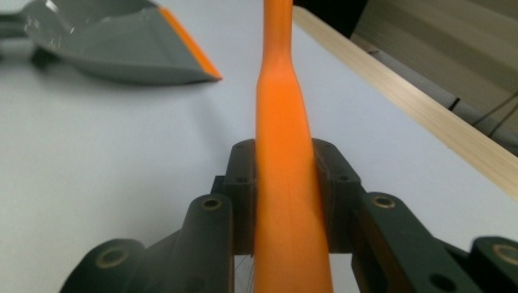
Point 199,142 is 0.000 metres above the table.
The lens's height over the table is 0.150 metres.
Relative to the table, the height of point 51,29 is 0.022 metres.
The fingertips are 0.067 metres off the table.
